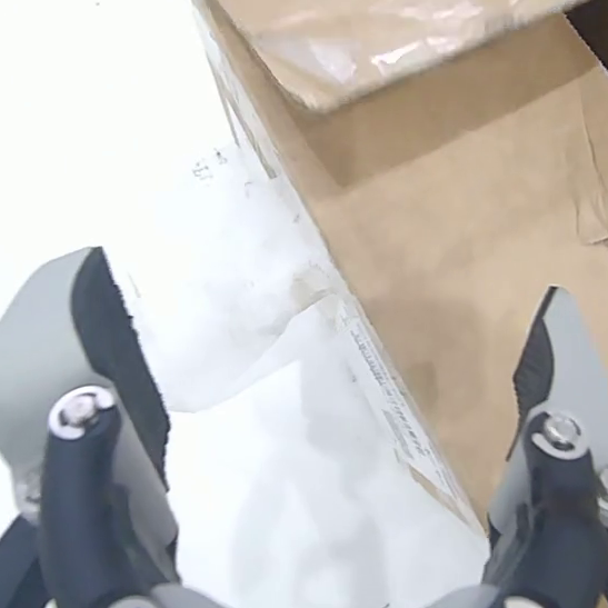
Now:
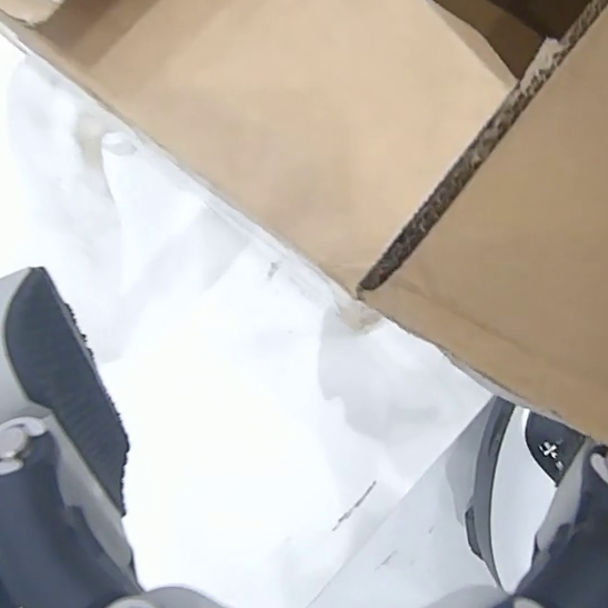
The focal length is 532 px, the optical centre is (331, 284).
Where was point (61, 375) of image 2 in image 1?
on the gripper
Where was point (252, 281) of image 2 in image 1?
[333, 387]
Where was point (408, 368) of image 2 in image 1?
[448, 518]
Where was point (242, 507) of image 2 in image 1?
[254, 599]
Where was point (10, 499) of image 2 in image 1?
on the gripper
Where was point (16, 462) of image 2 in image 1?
on the gripper
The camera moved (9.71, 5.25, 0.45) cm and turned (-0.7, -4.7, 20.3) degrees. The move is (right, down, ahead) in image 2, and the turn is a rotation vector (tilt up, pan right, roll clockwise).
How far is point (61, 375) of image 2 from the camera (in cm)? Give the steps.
Match in image 1: it moves with the camera, so can't triangulate
Estimated depth ≈ 9.6 cm
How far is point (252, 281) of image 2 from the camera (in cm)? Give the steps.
Match in image 1: (333, 387)
Lens distortion: small
Without the rotation = (333, 387) rotated by (0.7, 4.7, -20.3) degrees = (410, 366)
Parallax in x = 410 − 252 = 158 px
Pixels from centre = 410 − 331 = 79 px
Depth = (focal length × move right − pixels from centre × move ahead) ÷ parallax = (532 × 9.71 − 79 × 0.45) ÷ 158 = (5165.72 − 35.55) ÷ 158 = 5130.17 ÷ 158 = 32.5 cm
